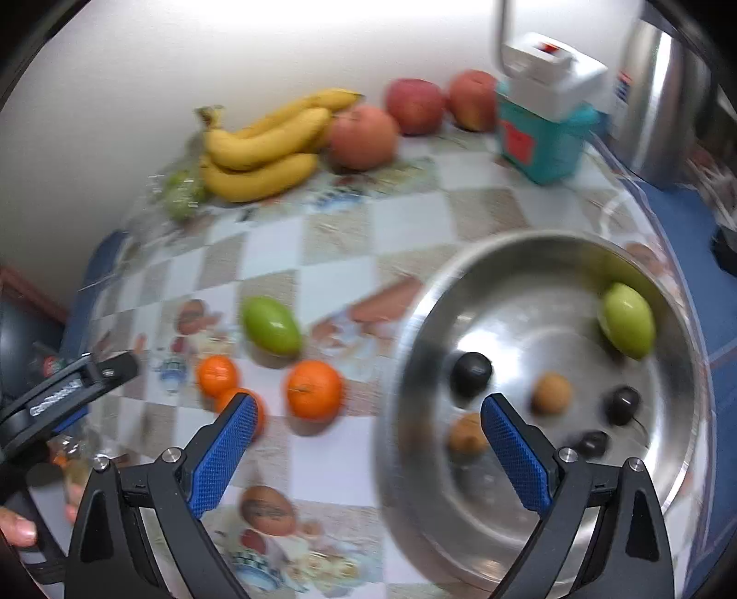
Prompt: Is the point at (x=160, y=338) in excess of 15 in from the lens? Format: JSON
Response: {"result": false}

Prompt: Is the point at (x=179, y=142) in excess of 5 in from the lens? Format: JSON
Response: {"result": true}

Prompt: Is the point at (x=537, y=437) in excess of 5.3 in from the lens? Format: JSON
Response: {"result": false}

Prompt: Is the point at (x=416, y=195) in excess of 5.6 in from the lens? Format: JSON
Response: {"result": true}

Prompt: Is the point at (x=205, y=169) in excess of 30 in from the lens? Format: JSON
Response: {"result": false}

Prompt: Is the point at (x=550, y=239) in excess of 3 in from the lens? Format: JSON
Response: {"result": true}

